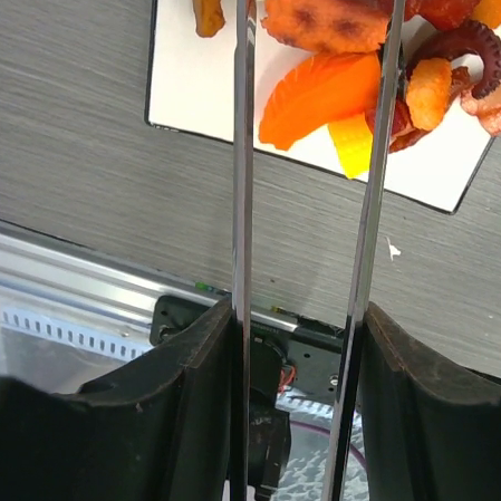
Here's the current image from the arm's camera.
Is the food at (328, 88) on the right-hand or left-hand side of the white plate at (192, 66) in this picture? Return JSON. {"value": "right"}
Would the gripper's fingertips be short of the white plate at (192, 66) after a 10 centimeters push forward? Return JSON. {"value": true}
